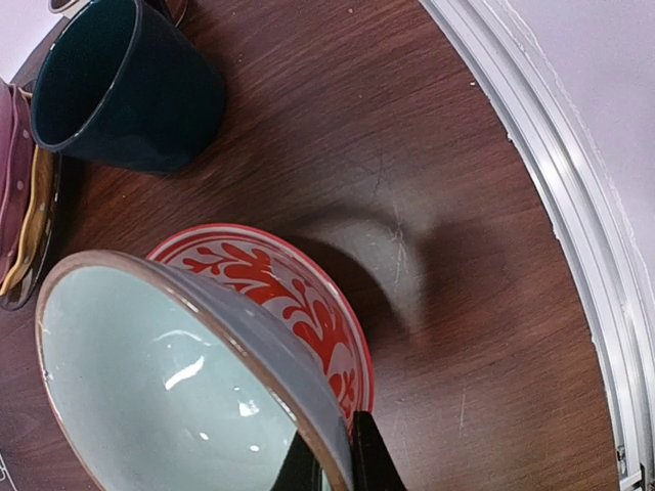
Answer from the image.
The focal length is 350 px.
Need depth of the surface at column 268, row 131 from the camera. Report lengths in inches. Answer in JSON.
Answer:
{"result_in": 7.2}
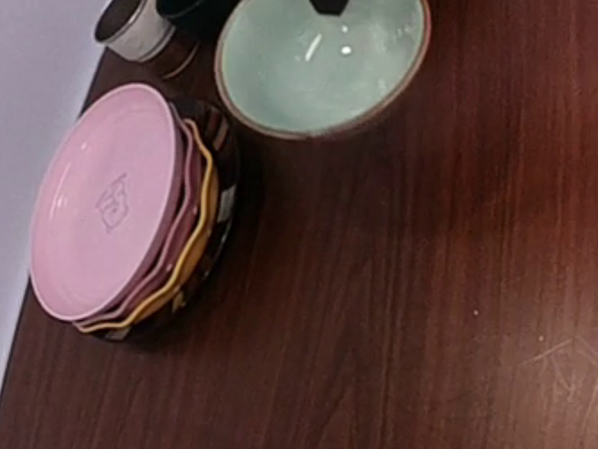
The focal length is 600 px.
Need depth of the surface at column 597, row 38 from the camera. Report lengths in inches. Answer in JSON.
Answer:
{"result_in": 13.6}
